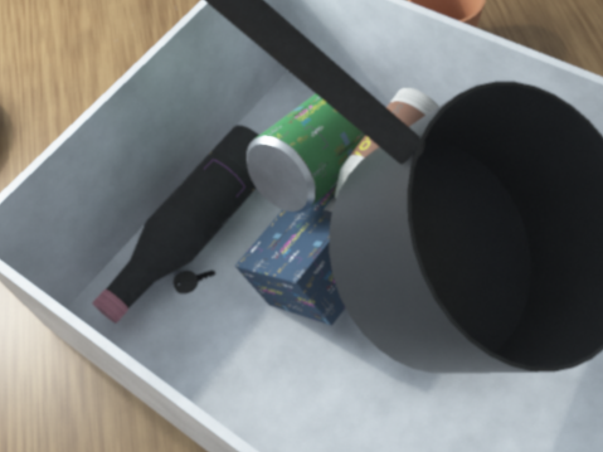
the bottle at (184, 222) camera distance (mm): 717
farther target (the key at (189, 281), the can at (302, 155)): key
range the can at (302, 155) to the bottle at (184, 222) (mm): 168
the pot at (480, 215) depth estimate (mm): 628
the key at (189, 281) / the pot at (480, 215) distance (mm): 292
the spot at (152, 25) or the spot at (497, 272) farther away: spot at (152, 25)
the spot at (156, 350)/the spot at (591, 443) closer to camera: spot at (591, 443)
